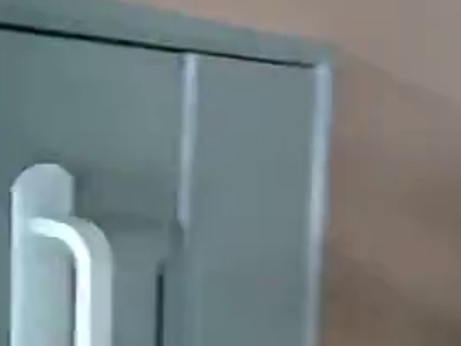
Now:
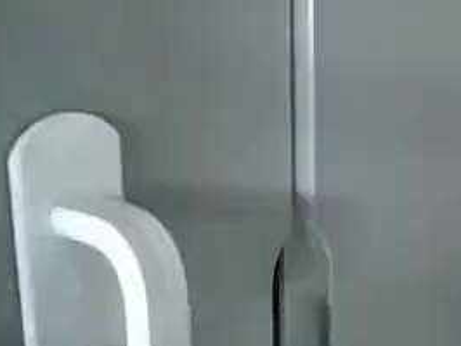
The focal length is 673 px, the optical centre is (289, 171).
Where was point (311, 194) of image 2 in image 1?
[185, 222]
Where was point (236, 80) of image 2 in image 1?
[142, 147]
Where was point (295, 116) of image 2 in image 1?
[178, 171]
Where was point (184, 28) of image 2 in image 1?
[114, 115]
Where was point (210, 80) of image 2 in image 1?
[127, 147]
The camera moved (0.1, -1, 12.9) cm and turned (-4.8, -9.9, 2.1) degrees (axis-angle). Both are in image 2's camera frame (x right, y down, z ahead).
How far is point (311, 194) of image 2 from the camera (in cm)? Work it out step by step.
In image 1: (185, 222)
Lens distortion: small
Without the rotation = (185, 222) rotated by (4.8, 9.9, -2.1) degrees = (303, 167)
Disparity in y = 167 − 194 = -27 px
Pixels from centre = 167 − 171 = -4 px
Depth = (focal length × move down − pixels from centre × move ahead) ÷ disparity = (673 × (-1) − (-4) × 12.9) ÷ (-27) = (-673 − (-51.6)) ÷ (-27) = -621.4 ÷ (-27) = 23.0 cm
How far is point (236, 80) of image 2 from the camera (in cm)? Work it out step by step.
In image 1: (142, 147)
Lens distortion: small
Without the rotation = (142, 147) rotated by (4.8, 9.9, -2.1) degrees = (258, 95)
Disparity in x = 258 − 236 = 22 px
Pixels from centre = 258 − 289 = -31 px
Depth = (focal length × move right − pixels from centre × move ahead) ÷ disparity = (673 × 0.1 − (-31) × 12.9) ÷ 22 = (67.3 − (-399.9)) ÷ 22 = 467.2 ÷ 22 = 21.2 cm
